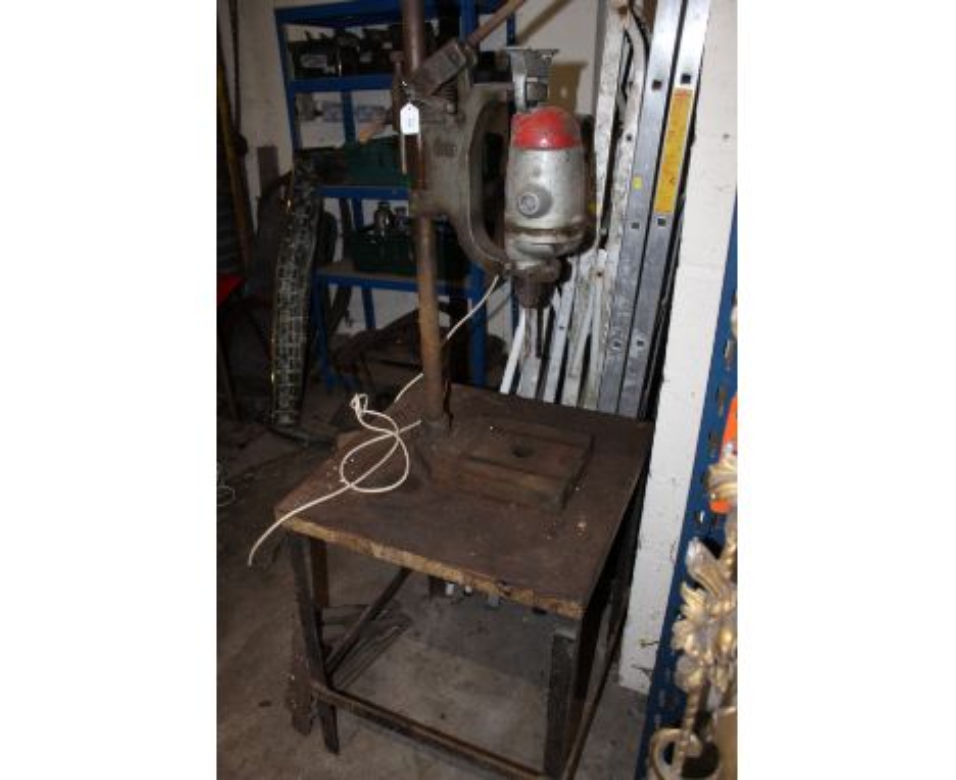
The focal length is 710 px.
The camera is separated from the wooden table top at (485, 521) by 53.8 in.
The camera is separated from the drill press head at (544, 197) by 48.5 in.
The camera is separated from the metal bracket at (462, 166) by 51.0 in.
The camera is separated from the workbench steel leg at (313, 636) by 62.7 in.
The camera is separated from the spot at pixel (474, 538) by 52.0 in.
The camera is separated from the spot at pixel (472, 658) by 79.3 in.
